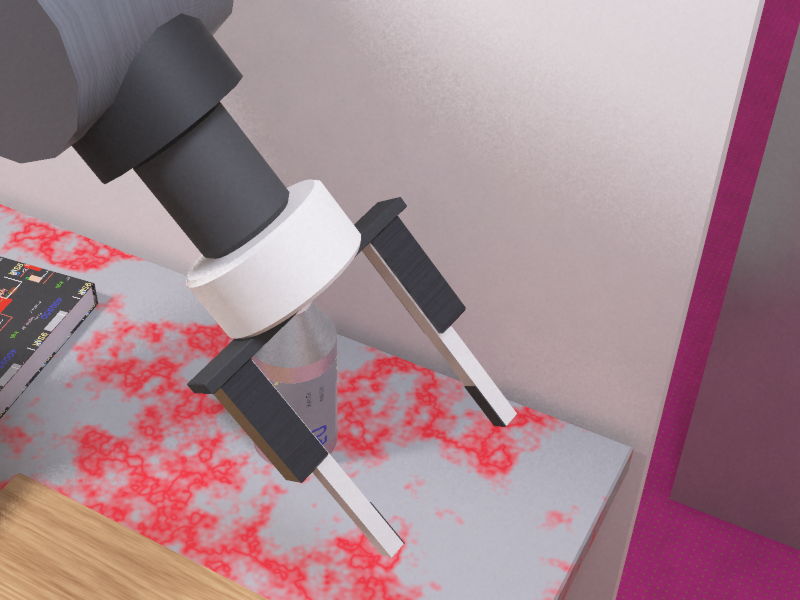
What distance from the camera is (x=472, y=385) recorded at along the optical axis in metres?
0.597

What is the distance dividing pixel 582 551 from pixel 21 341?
0.459 m

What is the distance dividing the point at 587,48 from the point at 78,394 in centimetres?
47.3

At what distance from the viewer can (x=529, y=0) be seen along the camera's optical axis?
751 millimetres

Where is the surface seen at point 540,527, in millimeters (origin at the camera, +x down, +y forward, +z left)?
(161, 865, -100)

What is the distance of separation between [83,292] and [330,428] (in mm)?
256

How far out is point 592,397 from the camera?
3.041ft

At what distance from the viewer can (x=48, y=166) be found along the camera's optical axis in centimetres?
107.5

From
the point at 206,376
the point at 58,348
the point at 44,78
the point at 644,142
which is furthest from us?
the point at 58,348

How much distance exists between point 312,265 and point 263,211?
32mm

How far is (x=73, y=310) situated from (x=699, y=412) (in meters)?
1.037

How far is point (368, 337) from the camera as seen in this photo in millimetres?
1008

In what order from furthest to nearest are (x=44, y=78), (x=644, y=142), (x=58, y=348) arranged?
1. (x=58, y=348)
2. (x=644, y=142)
3. (x=44, y=78)

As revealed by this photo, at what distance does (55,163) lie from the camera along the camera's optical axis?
106.8 centimetres

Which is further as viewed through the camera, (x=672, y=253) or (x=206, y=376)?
(x=672, y=253)

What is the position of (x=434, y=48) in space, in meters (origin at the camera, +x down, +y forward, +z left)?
(-0.166, 0.806, -0.023)

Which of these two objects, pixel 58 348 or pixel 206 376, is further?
pixel 58 348

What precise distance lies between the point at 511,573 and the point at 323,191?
0.397 metres

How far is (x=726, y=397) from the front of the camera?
170.9 centimetres

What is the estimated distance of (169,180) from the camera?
0.511 m

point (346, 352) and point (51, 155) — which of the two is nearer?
point (51, 155)

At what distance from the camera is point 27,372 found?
3.121ft

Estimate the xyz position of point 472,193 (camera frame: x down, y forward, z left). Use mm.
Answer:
(-75, 864, -51)
